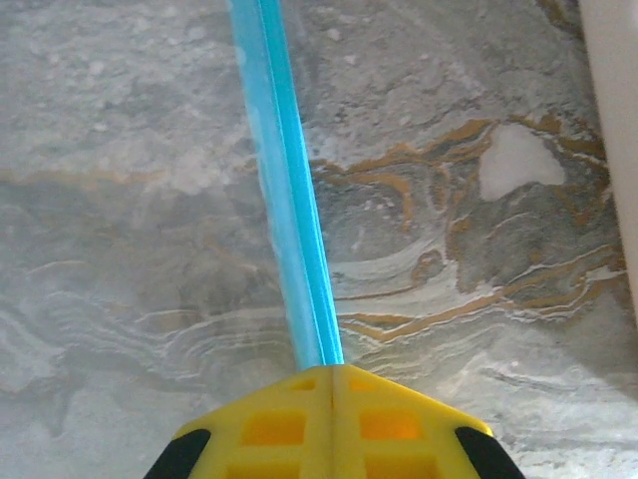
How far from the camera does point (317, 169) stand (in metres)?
0.094

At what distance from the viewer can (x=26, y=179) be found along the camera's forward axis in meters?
0.092

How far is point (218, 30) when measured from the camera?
0.090 metres

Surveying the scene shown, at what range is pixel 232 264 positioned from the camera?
0.096 m

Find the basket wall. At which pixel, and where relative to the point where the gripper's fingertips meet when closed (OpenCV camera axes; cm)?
(613,150), offset (6.6, -5.6, -0.3)

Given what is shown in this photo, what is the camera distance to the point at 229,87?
9.1 cm

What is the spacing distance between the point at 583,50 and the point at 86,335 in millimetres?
140

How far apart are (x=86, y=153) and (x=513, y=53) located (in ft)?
0.343

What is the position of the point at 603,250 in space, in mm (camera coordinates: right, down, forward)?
(71, 3, 99)

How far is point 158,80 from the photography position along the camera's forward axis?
0.297 ft

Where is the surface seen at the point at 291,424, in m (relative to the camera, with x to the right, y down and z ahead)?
(-0.006, 0.034, 0.071)

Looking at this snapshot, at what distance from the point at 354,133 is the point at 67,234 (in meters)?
0.073

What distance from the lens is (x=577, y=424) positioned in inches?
4.10

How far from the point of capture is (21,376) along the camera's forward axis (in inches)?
3.83

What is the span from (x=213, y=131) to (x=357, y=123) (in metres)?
0.034
